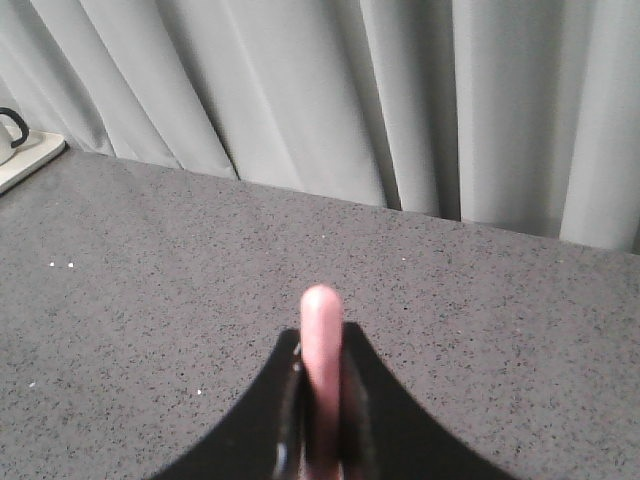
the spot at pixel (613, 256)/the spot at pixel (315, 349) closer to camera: The spot at pixel (315, 349).
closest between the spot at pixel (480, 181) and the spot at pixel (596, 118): The spot at pixel (596, 118).
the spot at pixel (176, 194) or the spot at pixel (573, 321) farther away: The spot at pixel (176, 194).
